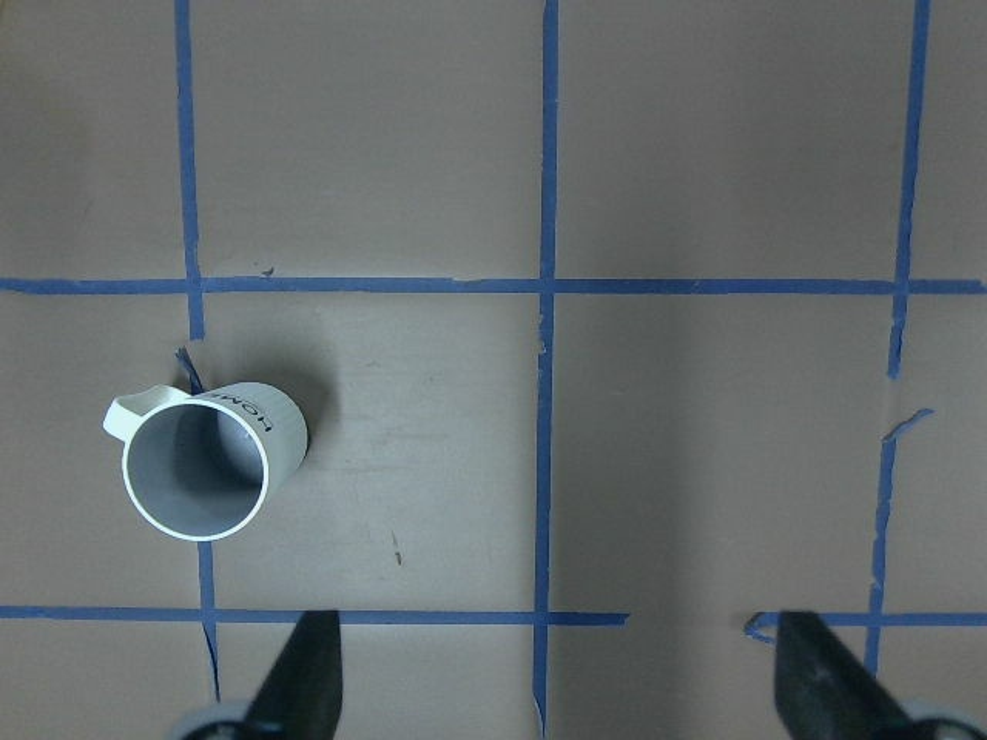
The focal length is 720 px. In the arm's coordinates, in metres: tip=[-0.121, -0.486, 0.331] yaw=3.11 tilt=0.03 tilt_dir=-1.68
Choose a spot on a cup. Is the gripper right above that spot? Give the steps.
Cup: pixel (201, 464)
Where the gripper would land: (518, 416)
Gap right in the picture ≈ -0.215 m
Gap up in the picture ≈ -0.026 m
Picture right, in the arm's axes = (cos(yaw), sin(yaw)) = (cos(3.11), sin(3.11)) = (-1.000, 0.032)
Picture up, in the arm's axes = (-sin(yaw), cos(yaw)) = (-0.032, -1.000)
Move = gap right · picture right + gap up · picture up = -0.215 · (-1.000, 0.032) + (-0.026) · (-0.032, -1.000) = (0.216, 0.019) m
New position = tip + move = (-0.121, -0.486) + (0.216, 0.019) = (0.095, -0.467) m
Length of the move = √(0.216² + 0.019²) = 0.217 m
Lined up (within 0.02 m)? 0.217 ≥ 0.02, so no
